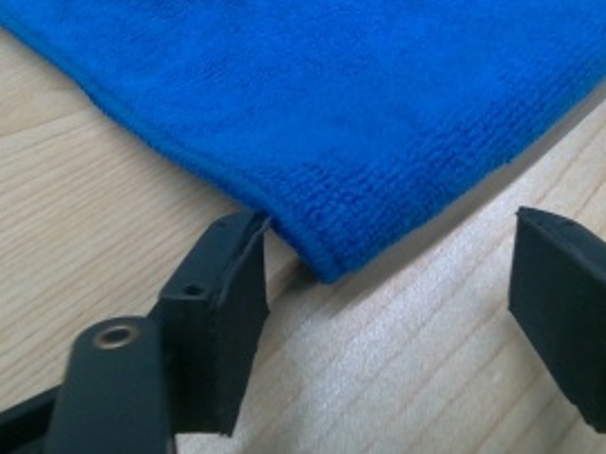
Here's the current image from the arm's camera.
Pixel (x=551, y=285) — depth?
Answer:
about 79mm
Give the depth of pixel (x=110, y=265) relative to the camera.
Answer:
about 125mm
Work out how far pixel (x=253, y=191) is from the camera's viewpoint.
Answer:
about 99mm
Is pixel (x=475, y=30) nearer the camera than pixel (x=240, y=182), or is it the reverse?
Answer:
pixel (x=240, y=182)
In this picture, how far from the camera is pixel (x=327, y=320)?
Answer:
about 112mm
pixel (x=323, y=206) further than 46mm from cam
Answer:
yes
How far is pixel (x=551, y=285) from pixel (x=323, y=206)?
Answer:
about 43mm
